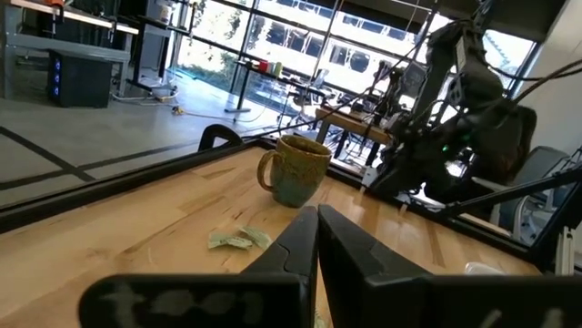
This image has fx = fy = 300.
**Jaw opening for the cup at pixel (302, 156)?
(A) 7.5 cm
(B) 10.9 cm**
(B) 10.9 cm

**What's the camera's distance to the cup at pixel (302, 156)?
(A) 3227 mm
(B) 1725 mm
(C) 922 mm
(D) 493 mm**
(D) 493 mm

